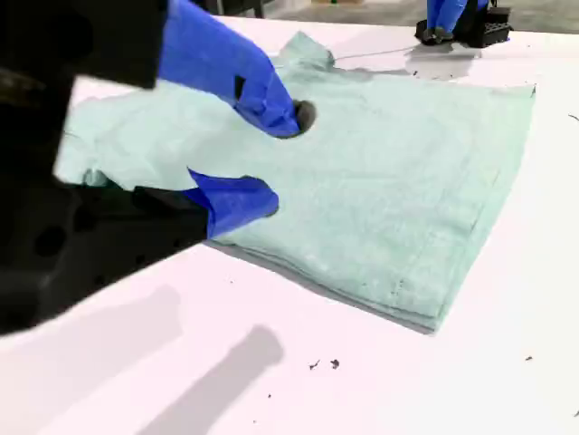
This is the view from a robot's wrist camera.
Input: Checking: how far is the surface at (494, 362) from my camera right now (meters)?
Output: Around 0.100 meters
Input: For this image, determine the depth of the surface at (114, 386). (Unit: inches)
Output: Around 4.1 inches
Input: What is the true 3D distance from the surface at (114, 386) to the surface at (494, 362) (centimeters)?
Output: Around 11.0 centimeters
